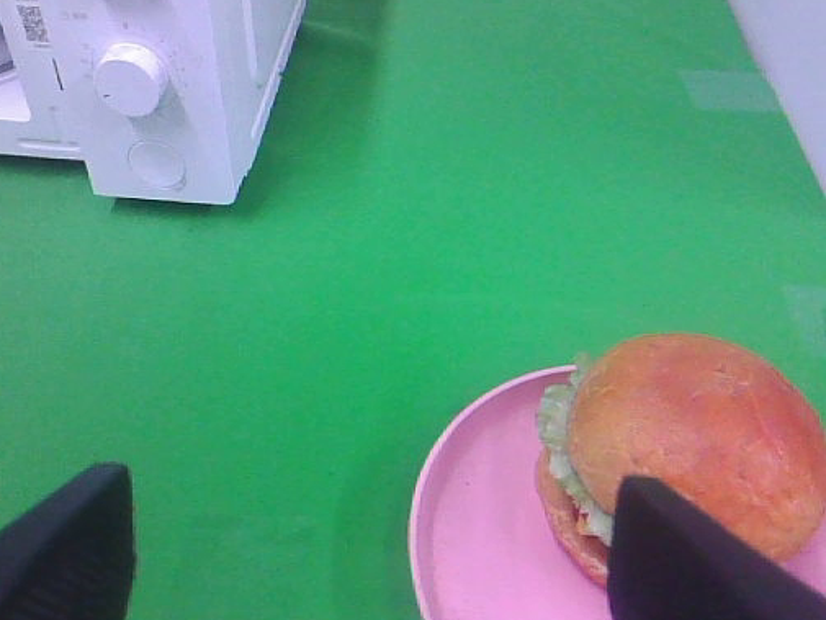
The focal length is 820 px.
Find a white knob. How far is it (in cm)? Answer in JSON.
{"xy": [131, 80], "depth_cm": 44.5}
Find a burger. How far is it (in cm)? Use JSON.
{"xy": [687, 409], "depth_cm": 32.4}
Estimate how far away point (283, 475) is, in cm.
41.6
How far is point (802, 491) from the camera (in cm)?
29.5
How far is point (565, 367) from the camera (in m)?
0.43
